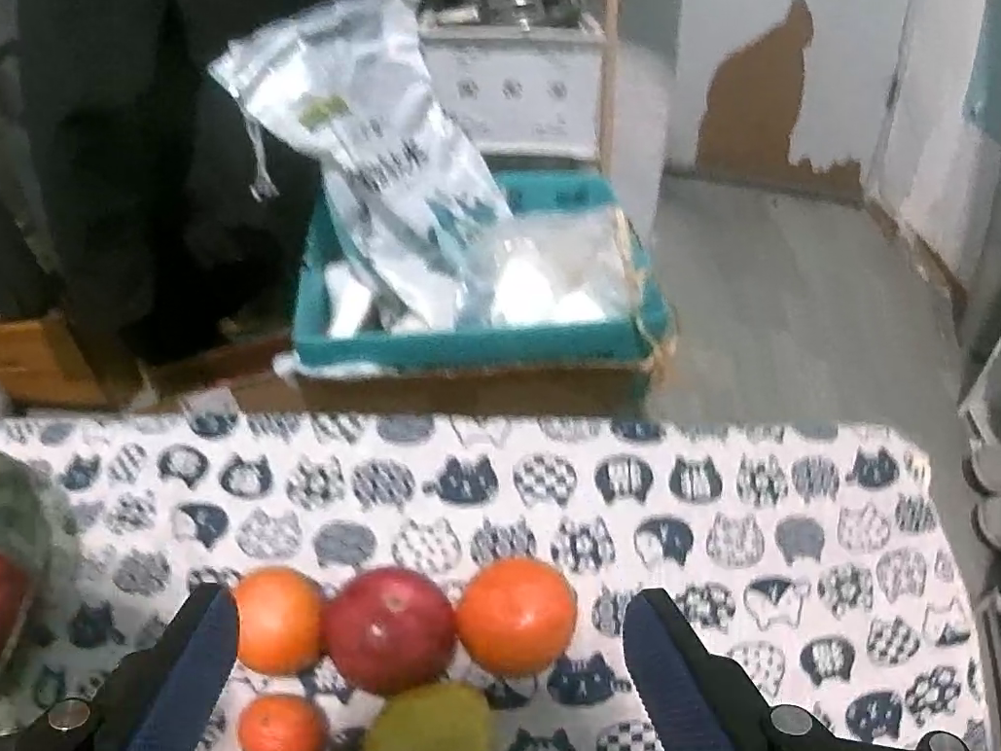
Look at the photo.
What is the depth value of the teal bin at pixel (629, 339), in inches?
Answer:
20.8
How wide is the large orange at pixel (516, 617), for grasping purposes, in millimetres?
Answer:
65
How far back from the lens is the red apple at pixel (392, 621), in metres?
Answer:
0.290
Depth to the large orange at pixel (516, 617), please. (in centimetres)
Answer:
29.5
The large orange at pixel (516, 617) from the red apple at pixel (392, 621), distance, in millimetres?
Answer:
63
